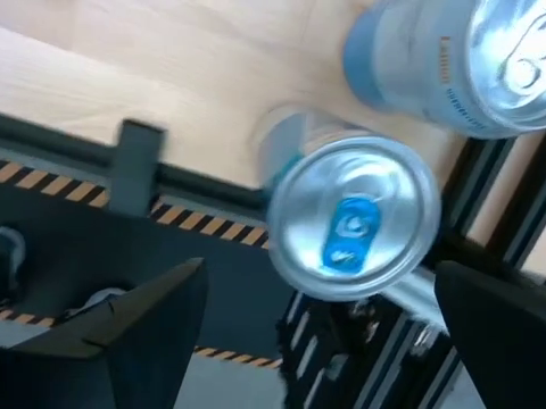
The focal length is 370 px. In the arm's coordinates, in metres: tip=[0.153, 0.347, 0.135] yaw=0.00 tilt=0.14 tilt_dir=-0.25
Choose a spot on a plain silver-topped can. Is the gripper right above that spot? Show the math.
Plain silver-topped can: pixel (353, 216)
Going straight down, the gripper lands at: (319, 257)
Offset right in the image ≈ 0.010 m
Offset up in the image ≈ 0.013 m
Image right, in the arm's axes = (cos(yaw), sin(yaw)) = (cos(0.00), sin(0.00)) = (1.000, 0.000)
Image up, in the arm's axes = (-sin(yaw), cos(yaw)) = (0.000, 1.000)
Move = offset right × image right + offset up × image up = 0.010 × (1.000, 0.000) + 0.013 × (0.000, 1.000) = (0.010, 0.013) m
Target = tip + move = (0.153, 0.347) + (0.010, 0.013) = (0.163, 0.360) m
Distance to move = √(0.010² + 0.013²) = 0.016 m
Lined up (within 0.02 m)? 0.016 < 0.02, so yes
